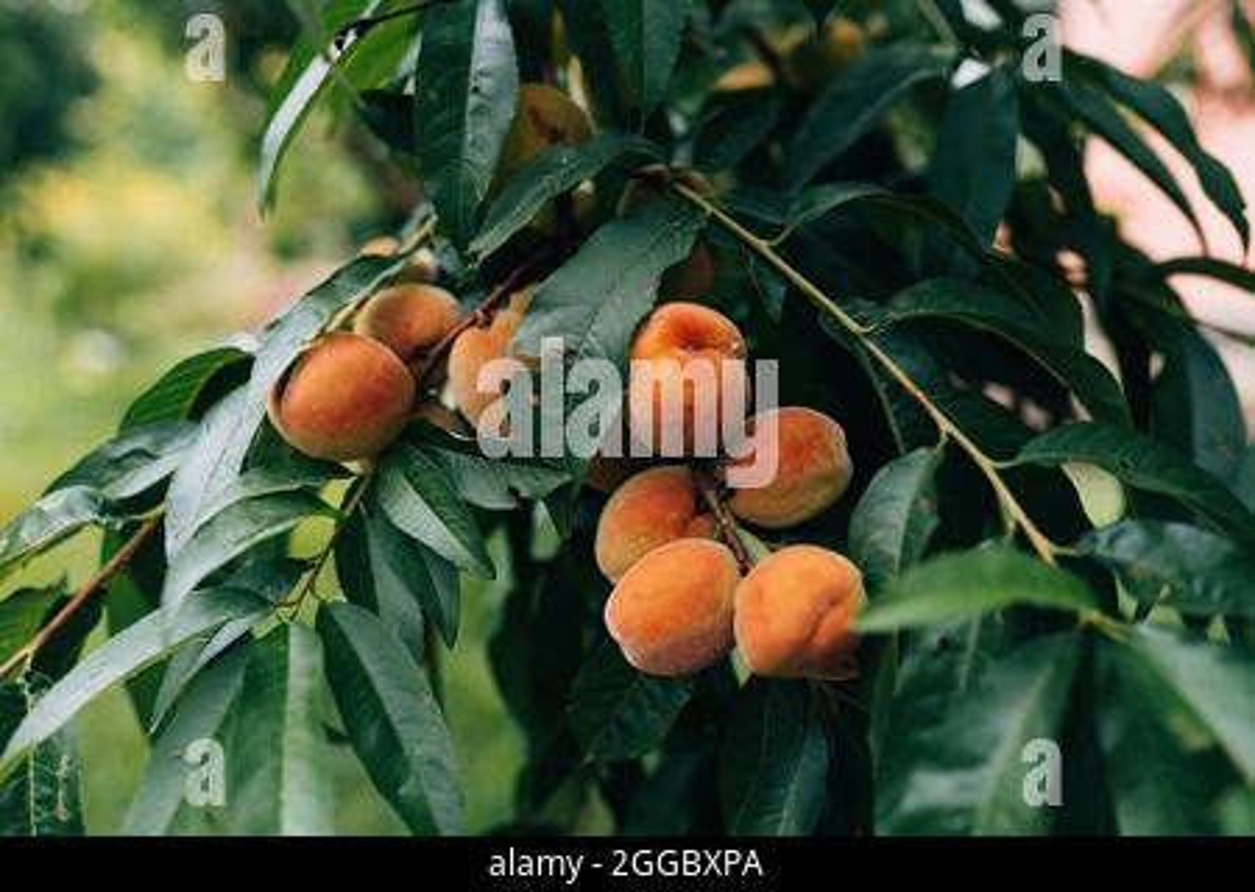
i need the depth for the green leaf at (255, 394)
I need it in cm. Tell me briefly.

Somewhere near 85.0cm.

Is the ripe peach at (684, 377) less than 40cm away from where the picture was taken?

No

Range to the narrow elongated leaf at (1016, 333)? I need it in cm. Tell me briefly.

Around 85.4cm.

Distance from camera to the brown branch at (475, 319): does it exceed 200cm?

No

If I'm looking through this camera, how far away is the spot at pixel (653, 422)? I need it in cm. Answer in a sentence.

The depth is 84.2cm.

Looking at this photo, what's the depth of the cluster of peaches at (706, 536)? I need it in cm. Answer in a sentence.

It's 85.8cm away.

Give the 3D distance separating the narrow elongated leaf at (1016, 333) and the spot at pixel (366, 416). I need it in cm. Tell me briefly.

approx 28.0cm

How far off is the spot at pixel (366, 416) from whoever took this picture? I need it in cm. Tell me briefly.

Depth: 87.7cm.

